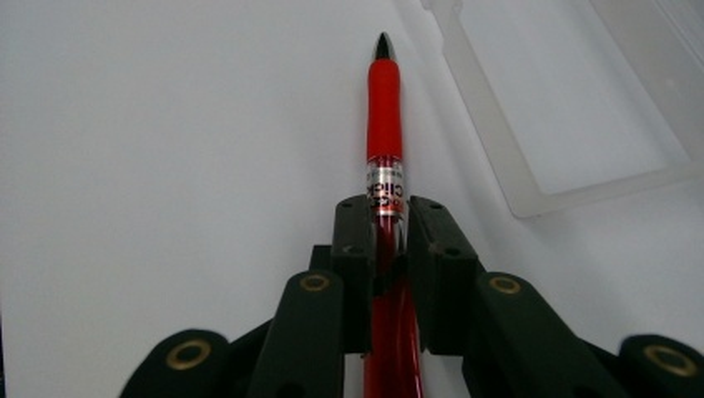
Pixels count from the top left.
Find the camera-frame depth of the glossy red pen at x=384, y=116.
97 mm
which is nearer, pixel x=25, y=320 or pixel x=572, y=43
pixel x=25, y=320
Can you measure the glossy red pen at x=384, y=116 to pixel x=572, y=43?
98 mm
